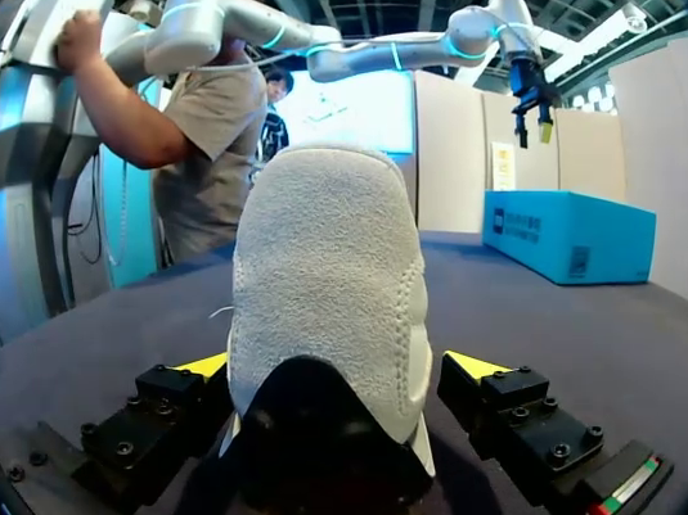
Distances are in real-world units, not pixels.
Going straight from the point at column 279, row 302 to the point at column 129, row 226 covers 258.0 cm.
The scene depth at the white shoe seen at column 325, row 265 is 5.7 cm.
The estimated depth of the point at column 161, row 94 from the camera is 190.1 cm.
